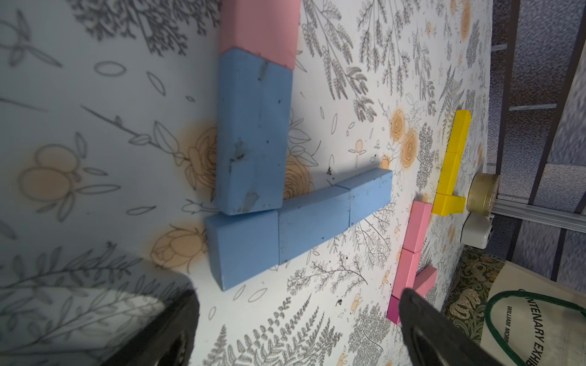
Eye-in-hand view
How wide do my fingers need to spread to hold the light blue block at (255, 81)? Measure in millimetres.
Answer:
30
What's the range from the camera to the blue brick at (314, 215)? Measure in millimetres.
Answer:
120
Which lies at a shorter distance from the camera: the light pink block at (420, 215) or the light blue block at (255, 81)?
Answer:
light blue block
